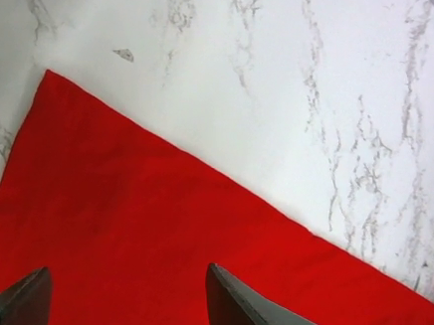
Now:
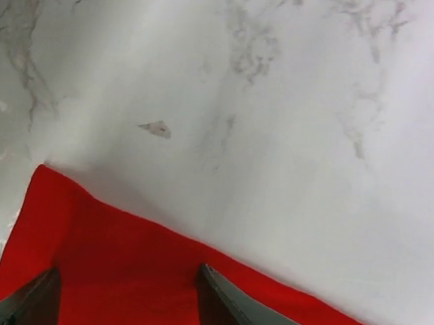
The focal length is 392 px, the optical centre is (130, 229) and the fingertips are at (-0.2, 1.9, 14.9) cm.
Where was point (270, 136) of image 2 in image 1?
[194, 66]
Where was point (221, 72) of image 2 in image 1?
[163, 21]
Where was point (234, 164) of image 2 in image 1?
[174, 83]
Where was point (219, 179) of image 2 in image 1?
[165, 93]
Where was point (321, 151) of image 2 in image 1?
[222, 79]
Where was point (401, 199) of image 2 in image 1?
[267, 113]
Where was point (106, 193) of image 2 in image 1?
[96, 93]
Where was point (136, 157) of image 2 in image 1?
[112, 72]
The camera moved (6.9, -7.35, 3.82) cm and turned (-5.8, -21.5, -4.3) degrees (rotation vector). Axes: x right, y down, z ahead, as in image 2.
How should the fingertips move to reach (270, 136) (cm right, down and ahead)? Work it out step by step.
Match in image 1: (194, 66)
Lens distortion: small
With the camera's turn undone = (194, 66) rotated by (5.8, 21.5, 4.3) degrees = (390, -2)
Shift in y = -2 - 136 = -138 px
Pixels from centre = -2 - 229 = -231 px
Depth = (focal length * move down - pixels from centre * move ahead) / shift = (392 * (-7.35) - (-231) * 3.82) / (-138) = (-2881.2 - (-882.42)) / (-138) = -1998.78 / (-138) = 14.5 cm
Right of the camera = (x - centre x) * depth / focal length = (270 - 130) * 14.5 / 392 = 5.2 cm
Down from the camera = (y - centre y) * depth / focal length = (136 - 229) * 14.5 / 392 = -3.4 cm
Offset = (right, down, depth) - fingertips = (5.2, -3.4, 14.5) - (-0.2, 1.9, 14.9) = (5.4, -5.3, -0.4) cm
Between the fingers? no
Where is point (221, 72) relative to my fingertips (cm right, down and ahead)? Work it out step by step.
Match in image 1: (163, 21)
Lens distortion: small
With the camera's turn undone = (163, 21) rotated by (5.8, 21.5, 4.3) degrees = (353, -54)
Shift in x = 353 - 221 = 132 px
Pixels from centre = 353 - 130 = 223 px
Depth = (focal length * move right - pixels from centre * move ahead) / shift = (392 * 6.9 - 223 * 3.82) / 132 = (2704.8 - 851.86) / 132 = 1852.94 / 132 = 14.0 cm
Right of the camera = (x - centre x) * depth / focal length = (221 - 130) * 14.0 / 392 = 3.2 cm
Down from the camera = (y - centre y) * depth / focal length = (72 - 229) * 14.0 / 392 = -5.6 cm
Offset = (right, down, depth) - fingertips = (3.2, -5.6, 14.0) - (-0.2, 1.9, 14.9) = (3.4, -7.5, -0.9) cm
Between the fingers? no
